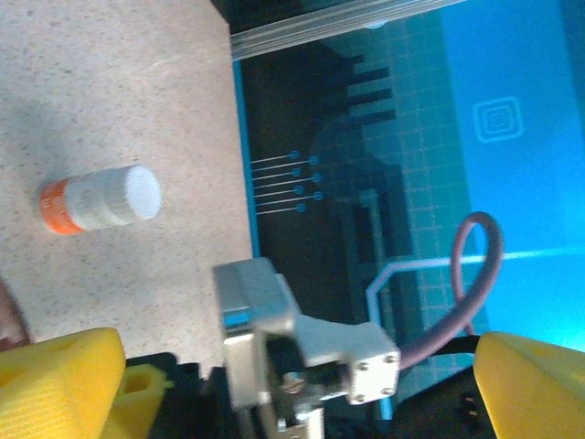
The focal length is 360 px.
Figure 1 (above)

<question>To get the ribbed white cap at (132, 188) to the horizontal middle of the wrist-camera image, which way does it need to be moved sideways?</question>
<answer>right</answer>
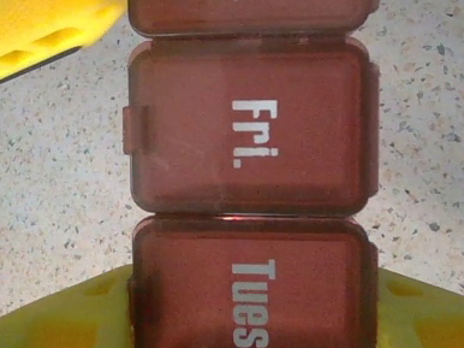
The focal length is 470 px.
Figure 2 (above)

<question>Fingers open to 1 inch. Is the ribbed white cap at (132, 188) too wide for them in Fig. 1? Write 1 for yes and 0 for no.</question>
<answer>1</answer>
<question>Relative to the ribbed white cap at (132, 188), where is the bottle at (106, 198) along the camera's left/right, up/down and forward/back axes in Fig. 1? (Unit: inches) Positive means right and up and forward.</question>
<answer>[-0.7, -0.3, -0.1]</answer>
